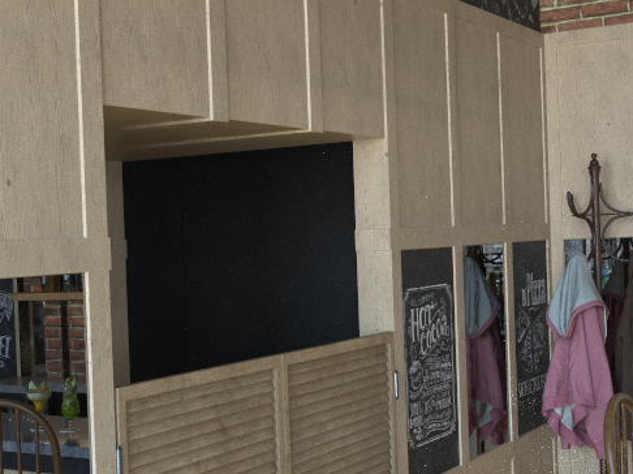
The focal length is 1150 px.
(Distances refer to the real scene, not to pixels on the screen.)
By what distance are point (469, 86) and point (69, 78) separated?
7.31ft

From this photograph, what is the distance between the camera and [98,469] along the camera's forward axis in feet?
7.71

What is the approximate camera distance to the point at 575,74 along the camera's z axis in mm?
4976

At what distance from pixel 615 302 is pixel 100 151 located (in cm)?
306

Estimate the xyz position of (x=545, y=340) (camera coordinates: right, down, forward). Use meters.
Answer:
(0.96, 0.44, 4.94)

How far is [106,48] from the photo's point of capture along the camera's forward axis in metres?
2.43

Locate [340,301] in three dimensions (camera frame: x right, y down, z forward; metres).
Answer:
(0.10, 0.27, 4.87)

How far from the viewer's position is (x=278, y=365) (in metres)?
3.00

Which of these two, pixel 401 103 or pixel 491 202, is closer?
pixel 401 103

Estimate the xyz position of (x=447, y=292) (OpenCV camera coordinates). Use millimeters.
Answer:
(449, 192, 4037)

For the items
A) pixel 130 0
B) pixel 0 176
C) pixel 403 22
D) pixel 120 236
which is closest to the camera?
pixel 0 176

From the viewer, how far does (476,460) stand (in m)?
4.20

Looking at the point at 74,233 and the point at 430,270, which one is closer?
the point at 74,233

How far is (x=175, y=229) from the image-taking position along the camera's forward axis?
5202mm

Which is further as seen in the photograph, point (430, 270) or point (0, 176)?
point (430, 270)

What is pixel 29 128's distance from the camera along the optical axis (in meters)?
2.21

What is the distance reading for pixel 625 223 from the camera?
16.0 feet

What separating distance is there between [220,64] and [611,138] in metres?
2.55

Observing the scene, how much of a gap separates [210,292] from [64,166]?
2.91m

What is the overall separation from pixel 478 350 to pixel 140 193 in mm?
1650

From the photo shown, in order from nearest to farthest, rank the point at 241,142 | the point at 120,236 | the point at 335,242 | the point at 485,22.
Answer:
the point at 241,142 < the point at 120,236 < the point at 485,22 < the point at 335,242

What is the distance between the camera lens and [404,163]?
3.76 m

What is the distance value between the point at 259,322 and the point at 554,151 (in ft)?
4.77
